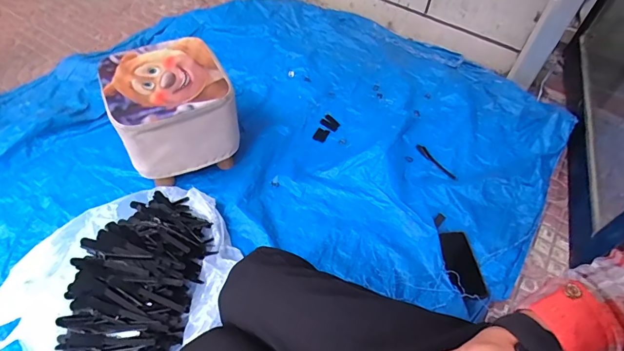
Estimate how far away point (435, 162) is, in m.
1.044
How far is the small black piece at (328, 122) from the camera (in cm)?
112.8
